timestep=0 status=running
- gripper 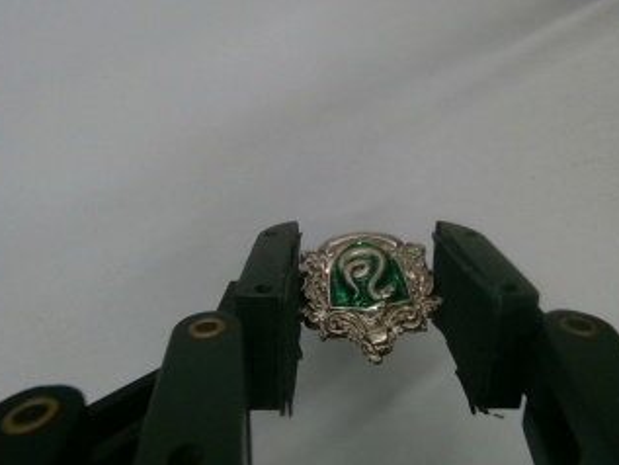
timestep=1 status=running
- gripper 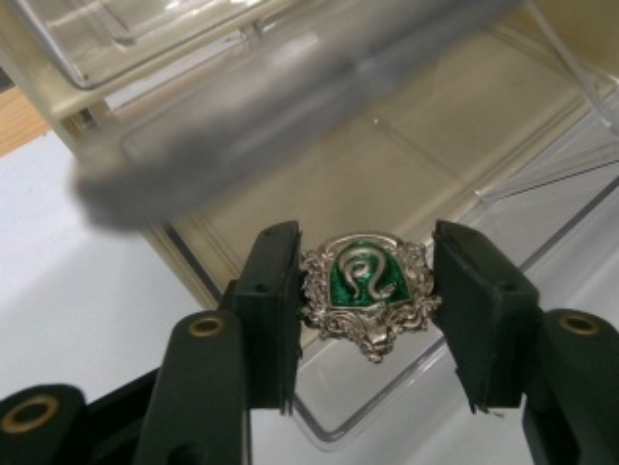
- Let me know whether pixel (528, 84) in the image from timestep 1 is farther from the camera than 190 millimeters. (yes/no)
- Yes
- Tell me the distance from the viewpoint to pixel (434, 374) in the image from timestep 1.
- Around 174 millimeters
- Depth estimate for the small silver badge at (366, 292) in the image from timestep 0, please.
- Around 86 millimeters
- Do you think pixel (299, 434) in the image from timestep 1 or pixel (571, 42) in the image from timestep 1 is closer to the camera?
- Pixel (299, 434) in the image from timestep 1
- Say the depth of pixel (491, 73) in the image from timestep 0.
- Around 184 millimeters
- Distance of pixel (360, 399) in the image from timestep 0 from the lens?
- Around 130 millimeters
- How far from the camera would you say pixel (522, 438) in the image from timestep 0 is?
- Around 123 millimeters
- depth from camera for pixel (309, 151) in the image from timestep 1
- Around 235 millimeters
